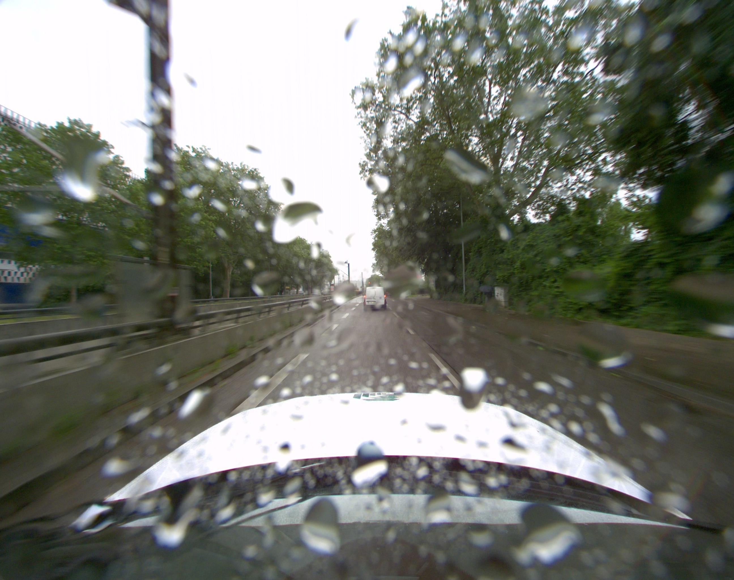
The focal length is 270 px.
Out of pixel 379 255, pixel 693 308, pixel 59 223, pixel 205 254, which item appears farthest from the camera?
pixel 379 255

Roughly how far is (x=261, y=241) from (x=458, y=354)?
59.5 m

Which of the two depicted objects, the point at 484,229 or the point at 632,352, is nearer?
the point at 632,352

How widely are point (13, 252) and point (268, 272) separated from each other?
46683 mm

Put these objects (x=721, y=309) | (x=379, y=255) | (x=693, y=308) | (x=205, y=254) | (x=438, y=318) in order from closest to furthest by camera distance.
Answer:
(x=721, y=309) → (x=693, y=308) → (x=438, y=318) → (x=205, y=254) → (x=379, y=255)

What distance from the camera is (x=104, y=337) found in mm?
11307

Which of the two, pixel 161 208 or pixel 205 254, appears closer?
pixel 161 208

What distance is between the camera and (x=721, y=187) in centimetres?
703

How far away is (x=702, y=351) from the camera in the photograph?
18.7 ft

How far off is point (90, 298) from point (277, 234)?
2726 cm

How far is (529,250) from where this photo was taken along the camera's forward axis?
14821mm

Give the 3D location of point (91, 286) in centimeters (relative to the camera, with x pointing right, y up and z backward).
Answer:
(-3335, 21, -3256)

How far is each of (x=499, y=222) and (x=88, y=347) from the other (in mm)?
23776

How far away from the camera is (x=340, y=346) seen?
7.55 meters

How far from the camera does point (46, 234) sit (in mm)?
19973

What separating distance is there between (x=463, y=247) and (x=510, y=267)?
8.70m

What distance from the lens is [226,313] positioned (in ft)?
19.5

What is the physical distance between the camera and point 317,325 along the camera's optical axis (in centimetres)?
1219

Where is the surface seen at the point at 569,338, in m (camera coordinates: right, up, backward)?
(5.48, -1.36, -7.61)

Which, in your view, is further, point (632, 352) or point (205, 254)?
point (205, 254)

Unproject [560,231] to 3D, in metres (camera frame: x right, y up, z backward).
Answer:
(10.20, 3.03, -14.87)

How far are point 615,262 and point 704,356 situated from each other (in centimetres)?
533

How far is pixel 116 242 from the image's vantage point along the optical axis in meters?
27.1
